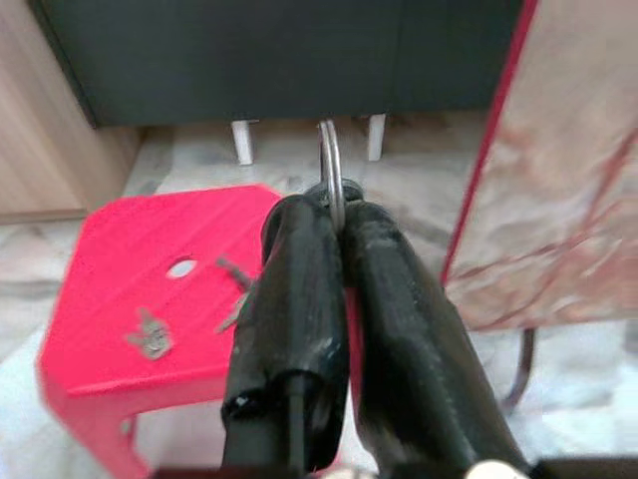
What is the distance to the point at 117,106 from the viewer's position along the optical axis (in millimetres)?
995

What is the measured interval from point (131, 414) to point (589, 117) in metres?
0.51

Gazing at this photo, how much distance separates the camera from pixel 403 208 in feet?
3.65

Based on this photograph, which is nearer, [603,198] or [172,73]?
[603,198]

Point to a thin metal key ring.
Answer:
(332,175)

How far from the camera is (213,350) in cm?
36.5

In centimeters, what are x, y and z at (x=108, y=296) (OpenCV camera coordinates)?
(-21.8, 6.7, 41.2)

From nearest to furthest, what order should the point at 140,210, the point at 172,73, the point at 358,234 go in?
the point at 358,234 → the point at 140,210 → the point at 172,73

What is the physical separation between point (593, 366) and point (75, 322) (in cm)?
94.0

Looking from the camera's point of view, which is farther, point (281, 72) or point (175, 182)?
point (175, 182)

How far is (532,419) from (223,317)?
68.1 centimetres

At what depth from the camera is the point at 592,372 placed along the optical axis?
805 mm

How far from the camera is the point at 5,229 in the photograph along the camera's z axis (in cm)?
110.1

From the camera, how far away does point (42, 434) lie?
2.438 ft

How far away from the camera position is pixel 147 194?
118.5 centimetres

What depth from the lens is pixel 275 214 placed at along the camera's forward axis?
0.278 feet

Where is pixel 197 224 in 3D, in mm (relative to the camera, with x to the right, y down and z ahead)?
(-143, -11, 479)

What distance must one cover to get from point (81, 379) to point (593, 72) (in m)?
0.51
